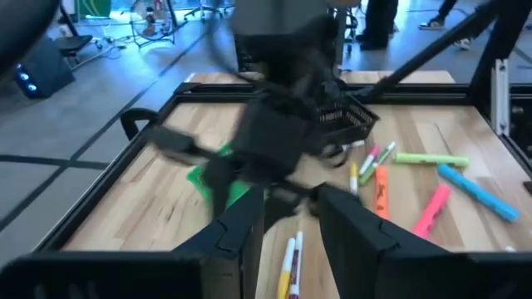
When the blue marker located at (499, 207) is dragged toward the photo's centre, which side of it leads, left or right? Left.
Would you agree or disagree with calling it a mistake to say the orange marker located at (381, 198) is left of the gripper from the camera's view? Agree.
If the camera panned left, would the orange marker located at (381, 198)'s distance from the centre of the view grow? Yes.
